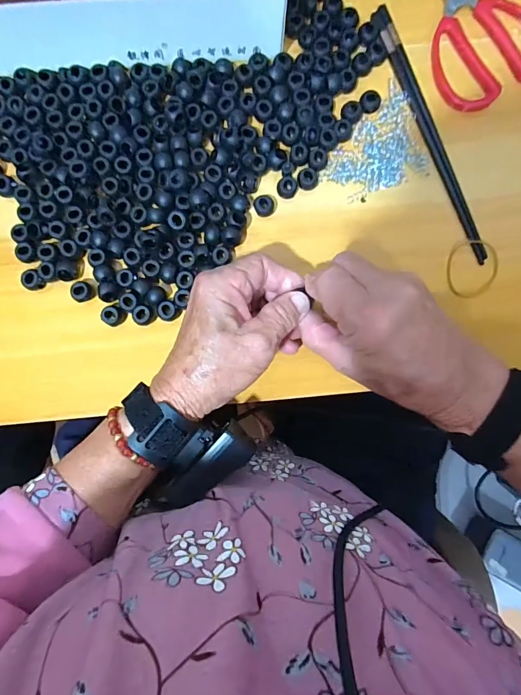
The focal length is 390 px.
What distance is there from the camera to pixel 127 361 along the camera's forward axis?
1.274 ft

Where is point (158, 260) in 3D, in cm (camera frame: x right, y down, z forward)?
(-8.5, -7.2, 32.5)

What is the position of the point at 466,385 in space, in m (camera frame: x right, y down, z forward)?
(0.134, 0.024, 0.255)

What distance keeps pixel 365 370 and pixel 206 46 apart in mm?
298

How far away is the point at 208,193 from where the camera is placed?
1.050ft

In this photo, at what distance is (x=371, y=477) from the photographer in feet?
1.447

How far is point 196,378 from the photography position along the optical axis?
0.837 ft

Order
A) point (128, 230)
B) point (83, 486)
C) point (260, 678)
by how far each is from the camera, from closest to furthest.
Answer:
point (260, 678), point (83, 486), point (128, 230)

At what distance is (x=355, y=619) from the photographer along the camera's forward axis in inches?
7.64

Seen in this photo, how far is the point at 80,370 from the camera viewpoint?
0.365 m

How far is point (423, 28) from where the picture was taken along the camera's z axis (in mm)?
345

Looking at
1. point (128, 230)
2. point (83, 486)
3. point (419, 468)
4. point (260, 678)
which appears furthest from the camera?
point (419, 468)

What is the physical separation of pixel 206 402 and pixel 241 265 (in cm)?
9.7

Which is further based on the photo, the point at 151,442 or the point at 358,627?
the point at 151,442

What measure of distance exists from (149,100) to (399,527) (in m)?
0.395

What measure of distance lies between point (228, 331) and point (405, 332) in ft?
0.358

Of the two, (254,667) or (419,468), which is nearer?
(254,667)

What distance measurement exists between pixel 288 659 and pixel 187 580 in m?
0.058

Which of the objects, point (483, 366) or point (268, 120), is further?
point (268, 120)

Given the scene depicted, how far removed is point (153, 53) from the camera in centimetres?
32.8

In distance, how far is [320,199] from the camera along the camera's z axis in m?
0.341

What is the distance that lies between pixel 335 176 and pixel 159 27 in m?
0.186

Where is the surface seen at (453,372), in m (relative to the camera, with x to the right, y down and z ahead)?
(0.124, 0.016, 0.252)
